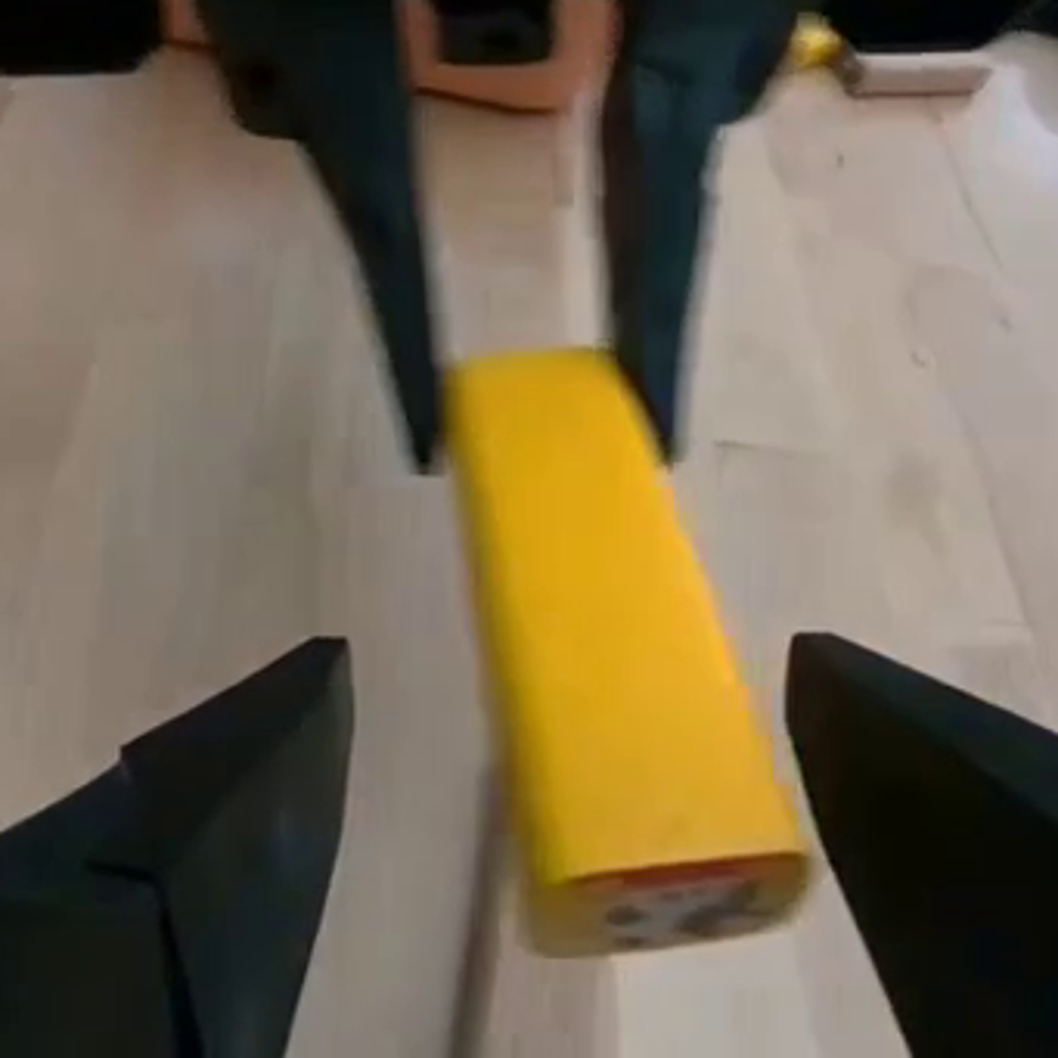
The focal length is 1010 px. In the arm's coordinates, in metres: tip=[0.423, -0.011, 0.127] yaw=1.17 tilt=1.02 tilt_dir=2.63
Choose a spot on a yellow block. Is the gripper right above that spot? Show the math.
Yellow block: pixel (656, 820)
Going straight down, the gripper lands at: (577, 678)
Gap right in the picture ~ 0.003 m
Gap up in the picture ~ -0.020 m
Picture right, in the arm's axes = (cos(yaw), sin(yaw)) = (cos(1.17), sin(1.17)) = (0.390, 0.921)
Picture up, in the arm's axes = (-sin(yaw), cos(yaw)) = (-0.921, 0.390)
Move = gap right * picture right + gap up * picture up = 0.003 * (0.390, 0.921) + (-0.020) * (-0.921, 0.390) = (0.020, -0.005) m
Goal = tip + move = (0.423, -0.011) + (0.020, -0.005) = (0.443, -0.016) m
Length of the move = sqrt(0.020**2 + (-0.005)**2) = 0.021 m
Lined up (within 0.02 m)? 0.021 >= 0.02, so no
